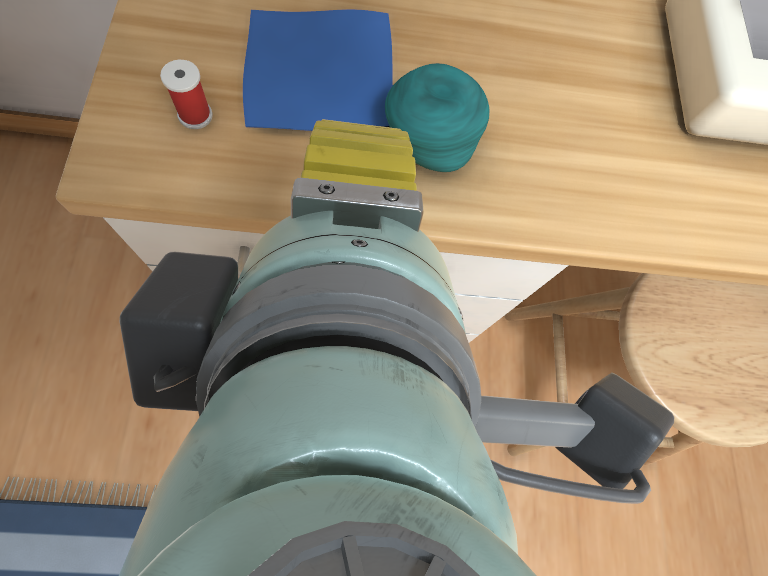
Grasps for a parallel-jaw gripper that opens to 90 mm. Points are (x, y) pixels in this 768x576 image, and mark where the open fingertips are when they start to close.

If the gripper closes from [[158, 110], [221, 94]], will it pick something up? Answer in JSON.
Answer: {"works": true}

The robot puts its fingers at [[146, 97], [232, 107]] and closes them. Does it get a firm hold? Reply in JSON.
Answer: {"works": true}

